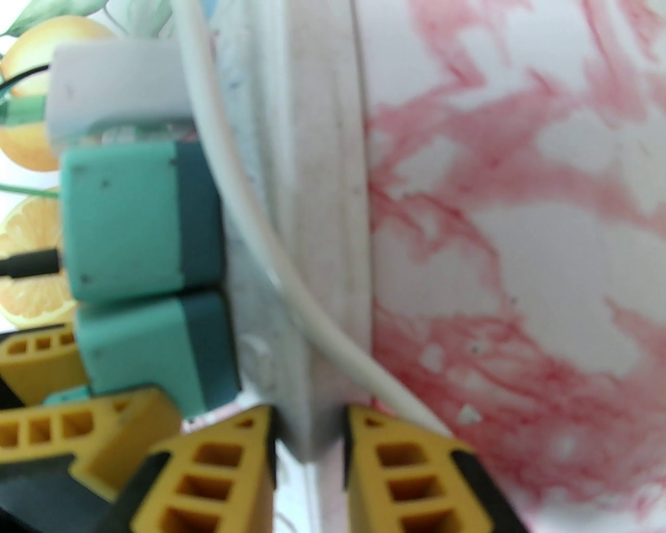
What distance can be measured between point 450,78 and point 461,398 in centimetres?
7.9

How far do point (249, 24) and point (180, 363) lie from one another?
0.09 meters

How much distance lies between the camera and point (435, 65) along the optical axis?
70mm

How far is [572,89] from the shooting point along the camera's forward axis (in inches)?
1.83

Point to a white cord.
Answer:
(292, 291)

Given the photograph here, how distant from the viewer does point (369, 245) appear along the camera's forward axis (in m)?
0.09

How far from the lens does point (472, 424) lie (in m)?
0.07

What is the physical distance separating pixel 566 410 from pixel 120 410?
0.357ft

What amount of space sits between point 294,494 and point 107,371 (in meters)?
0.07

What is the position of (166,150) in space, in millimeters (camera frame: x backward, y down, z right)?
(-80, -26, -37)

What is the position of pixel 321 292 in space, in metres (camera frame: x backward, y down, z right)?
(-0.081, 0.009, 0.002)

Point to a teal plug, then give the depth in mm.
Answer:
(154, 349), 83 mm

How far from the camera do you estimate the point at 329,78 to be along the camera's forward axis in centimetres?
7.7

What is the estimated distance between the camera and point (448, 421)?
0.08 m

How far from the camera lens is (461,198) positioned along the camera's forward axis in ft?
0.24

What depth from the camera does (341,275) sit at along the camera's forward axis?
0.09 metres

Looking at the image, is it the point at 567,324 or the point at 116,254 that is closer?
the point at 567,324

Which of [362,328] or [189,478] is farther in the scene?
[362,328]

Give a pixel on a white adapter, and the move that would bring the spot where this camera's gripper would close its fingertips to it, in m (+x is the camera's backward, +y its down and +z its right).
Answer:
[114, 88], offset (0.013, -0.095, -0.058)

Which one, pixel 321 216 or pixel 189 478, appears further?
pixel 321 216
